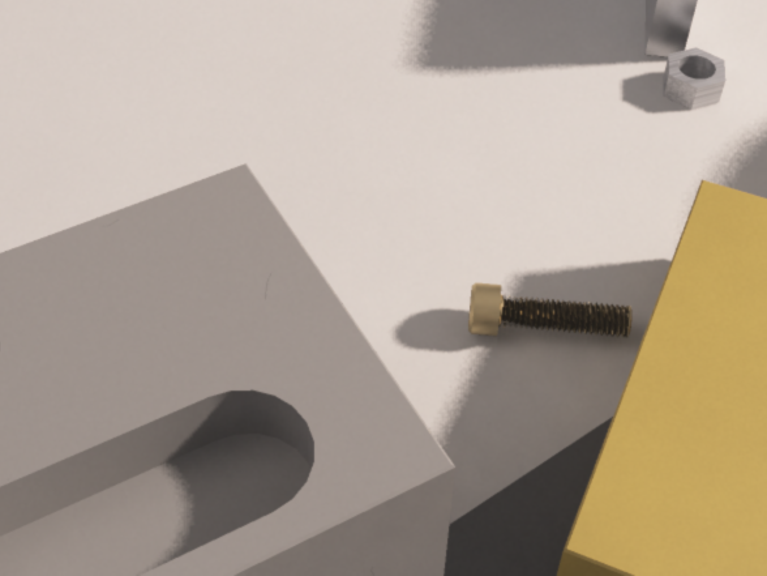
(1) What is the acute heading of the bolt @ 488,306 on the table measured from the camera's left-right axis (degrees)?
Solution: 6
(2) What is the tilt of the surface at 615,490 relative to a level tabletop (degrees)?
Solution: 0
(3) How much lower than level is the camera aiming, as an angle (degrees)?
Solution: 50
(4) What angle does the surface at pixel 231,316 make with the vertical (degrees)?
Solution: 90
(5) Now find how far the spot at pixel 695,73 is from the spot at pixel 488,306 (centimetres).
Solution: 11.9
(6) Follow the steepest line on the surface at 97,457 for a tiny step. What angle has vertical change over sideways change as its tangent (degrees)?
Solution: 90
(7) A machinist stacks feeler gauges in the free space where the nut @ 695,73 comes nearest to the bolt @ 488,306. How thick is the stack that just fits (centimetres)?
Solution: 8.5
